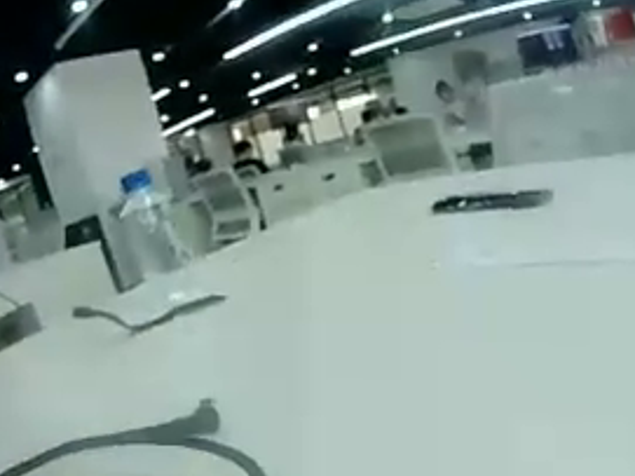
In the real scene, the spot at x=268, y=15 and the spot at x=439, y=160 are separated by 355 centimetres, point to point.
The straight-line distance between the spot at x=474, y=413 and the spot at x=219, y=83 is 565 centimetres.
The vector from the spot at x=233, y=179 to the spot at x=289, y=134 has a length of 225 centimetres.
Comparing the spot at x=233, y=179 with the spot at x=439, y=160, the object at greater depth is the spot at x=233, y=179.
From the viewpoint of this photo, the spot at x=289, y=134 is 535 centimetres away.
